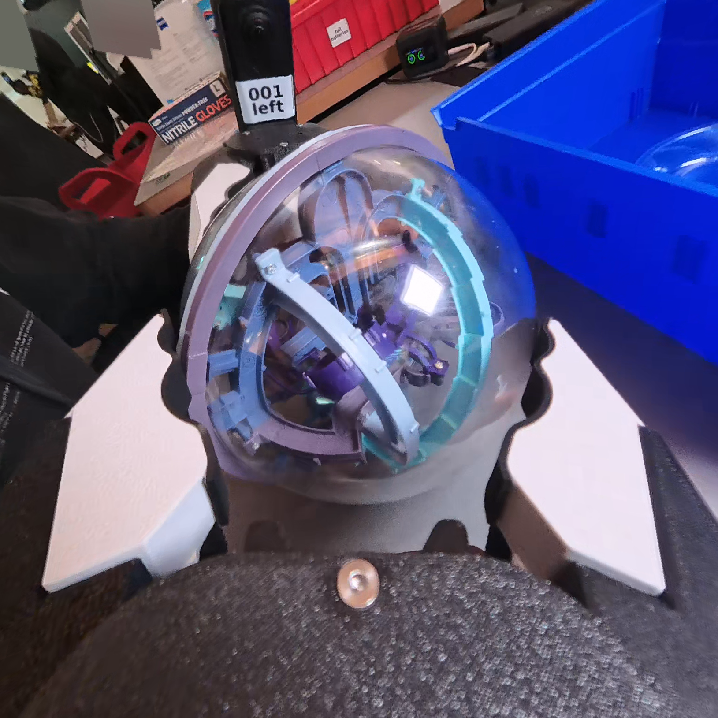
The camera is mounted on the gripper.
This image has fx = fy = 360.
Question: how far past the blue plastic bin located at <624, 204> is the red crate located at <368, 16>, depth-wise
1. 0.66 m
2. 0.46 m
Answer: 2

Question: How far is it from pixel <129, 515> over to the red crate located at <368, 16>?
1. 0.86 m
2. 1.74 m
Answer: 1

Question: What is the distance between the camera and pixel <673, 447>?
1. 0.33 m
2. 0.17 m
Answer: 2

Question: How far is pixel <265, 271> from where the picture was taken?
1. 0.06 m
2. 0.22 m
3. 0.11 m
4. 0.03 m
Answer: 3

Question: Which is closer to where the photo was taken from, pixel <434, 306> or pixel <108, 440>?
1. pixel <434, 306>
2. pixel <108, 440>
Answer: 2

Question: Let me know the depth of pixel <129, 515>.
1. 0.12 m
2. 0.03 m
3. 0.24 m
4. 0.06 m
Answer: 4

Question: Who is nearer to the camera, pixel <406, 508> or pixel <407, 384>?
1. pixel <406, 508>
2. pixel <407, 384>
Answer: 2

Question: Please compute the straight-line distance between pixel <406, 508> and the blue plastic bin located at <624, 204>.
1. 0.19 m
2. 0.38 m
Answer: 1

